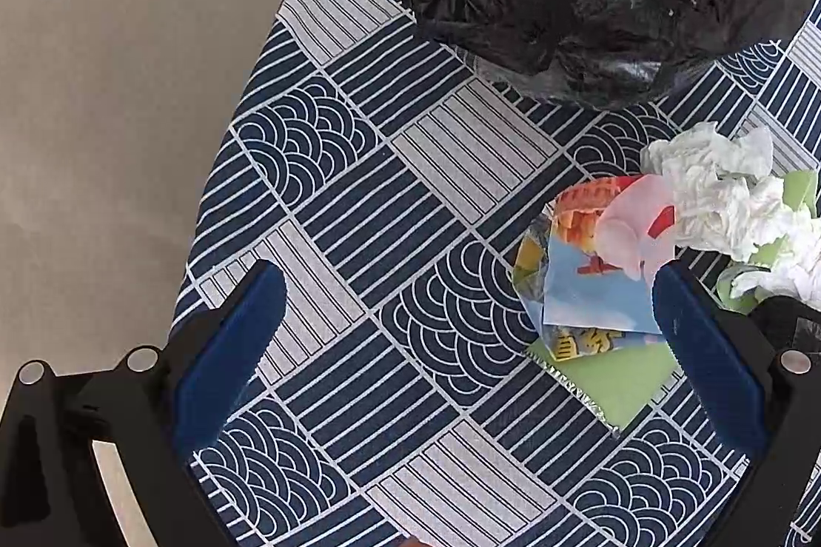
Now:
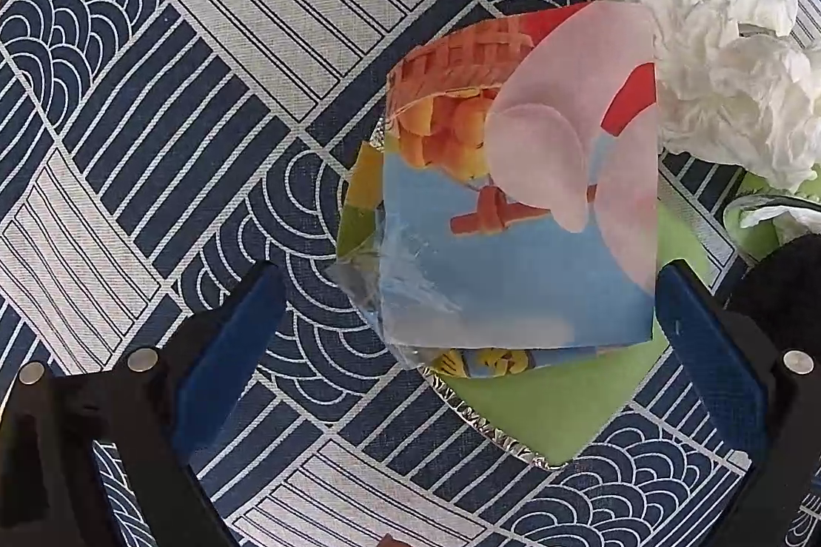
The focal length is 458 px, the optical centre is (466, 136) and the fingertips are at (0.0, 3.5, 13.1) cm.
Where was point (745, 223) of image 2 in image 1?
[734, 293]
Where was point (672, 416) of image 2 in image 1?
[689, 425]
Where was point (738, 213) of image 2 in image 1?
[727, 284]
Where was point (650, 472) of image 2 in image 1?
[674, 470]
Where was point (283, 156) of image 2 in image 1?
[461, 243]
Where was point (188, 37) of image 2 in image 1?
[399, 167]
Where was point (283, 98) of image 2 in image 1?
[463, 210]
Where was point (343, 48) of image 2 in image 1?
[498, 186]
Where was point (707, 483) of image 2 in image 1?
[718, 490]
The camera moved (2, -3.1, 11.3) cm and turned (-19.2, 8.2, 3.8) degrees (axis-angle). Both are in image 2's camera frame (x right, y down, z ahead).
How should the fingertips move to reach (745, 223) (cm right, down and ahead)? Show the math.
Match in image 1: (734, 293)
Lens distortion: too large to triangulate
Estimated depth ~ 14.4 cm
Right of the camera ~ 10.3 cm
Down from the camera ~ 3.2 cm
From the fingertips = (right, down, depth) - fingertips = (10.3, 3.2, 14.4) - (0.0, 3.5, 13.1) = (10.3, -0.3, 1.3) cm
Between the fingers? no
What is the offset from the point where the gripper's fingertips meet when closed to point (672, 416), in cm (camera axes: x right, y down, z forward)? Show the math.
Match in image 1: (689, 425)
Lens distortion: too large to triangulate
Estimated depth ~ 14.2 cm
Right of the camera ~ 8.1 cm
Down from the camera ~ 11.0 cm
From the fingertips = (right, down, depth) - fingertips = (8.1, 11.0, 14.2) - (0.0, 3.5, 13.1) = (8.1, 7.5, 1.1) cm
Between the fingers? no
